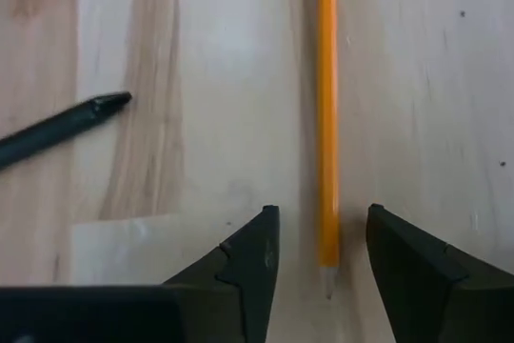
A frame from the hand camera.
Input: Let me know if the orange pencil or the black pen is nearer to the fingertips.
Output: the orange pencil
